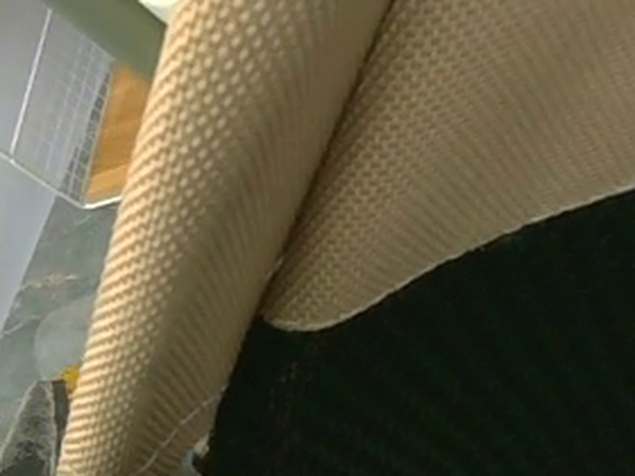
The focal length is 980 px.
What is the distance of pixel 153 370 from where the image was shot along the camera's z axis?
0.084m

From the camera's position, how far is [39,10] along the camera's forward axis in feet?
2.685

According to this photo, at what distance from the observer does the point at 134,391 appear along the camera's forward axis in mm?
85

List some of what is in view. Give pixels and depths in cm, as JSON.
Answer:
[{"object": "tan pole sleeve", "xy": [221, 202], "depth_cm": 7.8}]

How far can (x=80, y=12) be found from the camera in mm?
666

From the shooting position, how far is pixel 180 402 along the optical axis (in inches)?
3.48

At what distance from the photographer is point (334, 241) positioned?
0.098 metres

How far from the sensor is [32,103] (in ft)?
2.406

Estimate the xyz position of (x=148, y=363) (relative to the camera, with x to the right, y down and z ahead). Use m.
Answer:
(-0.015, 0.011, 0.083)

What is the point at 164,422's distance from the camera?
89mm
